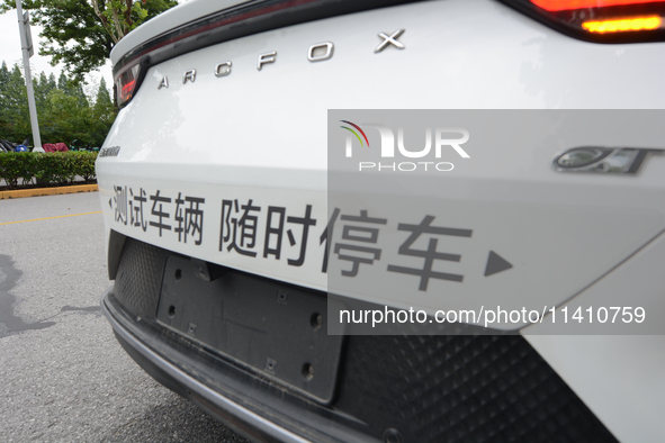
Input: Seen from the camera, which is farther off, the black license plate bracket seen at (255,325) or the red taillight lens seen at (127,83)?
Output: red taillight lens
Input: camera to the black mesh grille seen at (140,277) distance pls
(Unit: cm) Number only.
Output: 136.0
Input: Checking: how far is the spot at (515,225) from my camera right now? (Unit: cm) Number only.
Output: 79.1
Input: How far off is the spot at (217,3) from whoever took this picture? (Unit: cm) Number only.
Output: 110.8
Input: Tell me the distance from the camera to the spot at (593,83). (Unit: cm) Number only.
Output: 76.6
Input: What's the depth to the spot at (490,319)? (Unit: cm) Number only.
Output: 81.9
